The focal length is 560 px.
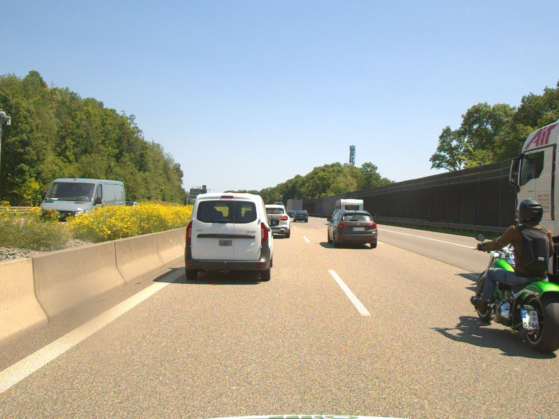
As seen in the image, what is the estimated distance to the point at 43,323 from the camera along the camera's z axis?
7074mm

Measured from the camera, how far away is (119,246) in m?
11.0

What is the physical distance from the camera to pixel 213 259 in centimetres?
1067

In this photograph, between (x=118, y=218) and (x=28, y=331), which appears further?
(x=118, y=218)

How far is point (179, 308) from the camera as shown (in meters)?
8.68

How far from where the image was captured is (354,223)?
21.8 meters

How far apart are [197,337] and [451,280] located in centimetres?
772

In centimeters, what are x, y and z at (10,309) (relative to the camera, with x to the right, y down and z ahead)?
(-309, 110, 650)

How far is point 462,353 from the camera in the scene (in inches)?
243

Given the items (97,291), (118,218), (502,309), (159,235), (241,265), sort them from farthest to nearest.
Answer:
(159,235), (118,218), (241,265), (97,291), (502,309)

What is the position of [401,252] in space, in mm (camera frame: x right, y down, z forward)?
(4452, 1516, 20597)

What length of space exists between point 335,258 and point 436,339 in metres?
11.3

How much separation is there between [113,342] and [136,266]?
220 inches

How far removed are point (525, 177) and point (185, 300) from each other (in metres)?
8.86

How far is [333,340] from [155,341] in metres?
2.10

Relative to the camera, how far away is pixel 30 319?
6862 millimetres

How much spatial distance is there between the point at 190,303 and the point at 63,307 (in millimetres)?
2072

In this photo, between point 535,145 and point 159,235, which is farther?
point 159,235

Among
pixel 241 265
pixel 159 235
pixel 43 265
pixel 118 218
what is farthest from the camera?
pixel 159 235

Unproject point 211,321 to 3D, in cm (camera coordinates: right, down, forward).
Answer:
(-93, 147, 776)

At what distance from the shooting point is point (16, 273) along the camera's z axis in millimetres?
6763

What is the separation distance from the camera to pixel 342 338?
6.87 meters

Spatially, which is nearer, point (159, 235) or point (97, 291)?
point (97, 291)
